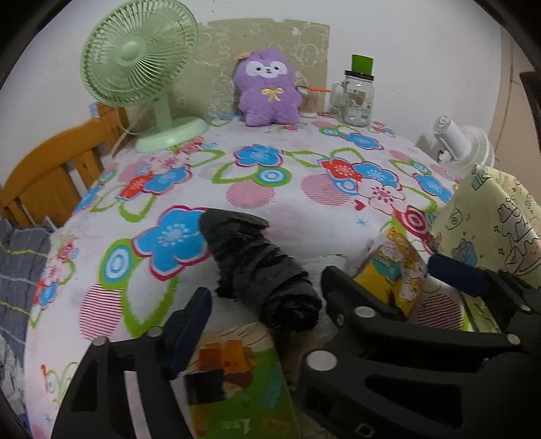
For this image, determine the depth of the point at 241,168. Roughly is fine. Write numbers in words. -> two hundred sixty-six millimetres
The point at 402,83 closer than 200 millimetres to the lens? -> no
How far is the point at 263,114 from me, looking through this camera? Roughly is fine. Write numbers in words. -> three hundred seventy-three millimetres
How much distance separates the camera from the point at 130,207? Roughly is fine. Write numbers in words. -> two hundred seventeen millimetres
